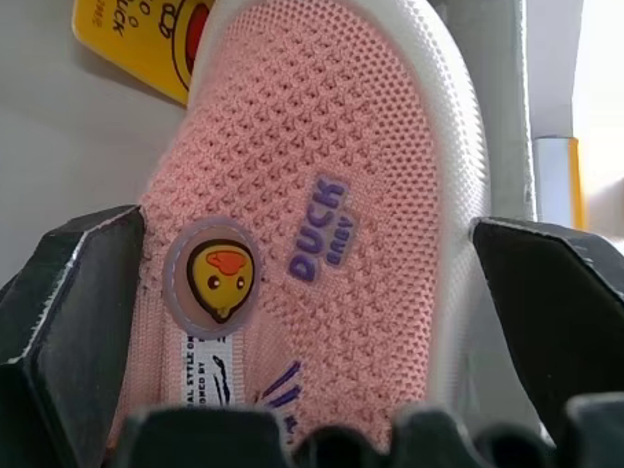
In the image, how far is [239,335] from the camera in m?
0.104

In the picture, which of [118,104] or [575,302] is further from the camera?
[118,104]

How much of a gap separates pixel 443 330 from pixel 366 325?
0.54 inches

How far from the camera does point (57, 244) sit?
2.86 inches

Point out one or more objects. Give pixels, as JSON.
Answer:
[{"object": "box", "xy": [496, 63]}]

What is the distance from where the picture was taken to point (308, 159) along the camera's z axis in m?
0.106

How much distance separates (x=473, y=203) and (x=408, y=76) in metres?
0.027

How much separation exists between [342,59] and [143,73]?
56 millimetres

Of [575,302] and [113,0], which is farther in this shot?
[113,0]

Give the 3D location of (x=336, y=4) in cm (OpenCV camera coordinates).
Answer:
(0.5, -4.5, 10.5)

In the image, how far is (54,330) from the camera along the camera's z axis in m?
0.060

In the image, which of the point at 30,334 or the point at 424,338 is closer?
the point at 30,334

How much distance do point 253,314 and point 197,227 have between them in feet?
0.067

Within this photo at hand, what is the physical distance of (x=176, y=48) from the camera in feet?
0.457

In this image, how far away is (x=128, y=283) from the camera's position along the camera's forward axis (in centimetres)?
9.6

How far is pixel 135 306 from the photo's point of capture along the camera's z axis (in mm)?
100

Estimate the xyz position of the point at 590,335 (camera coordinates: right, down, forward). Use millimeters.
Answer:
(36, 13, 72)

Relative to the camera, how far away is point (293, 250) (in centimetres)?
10.6
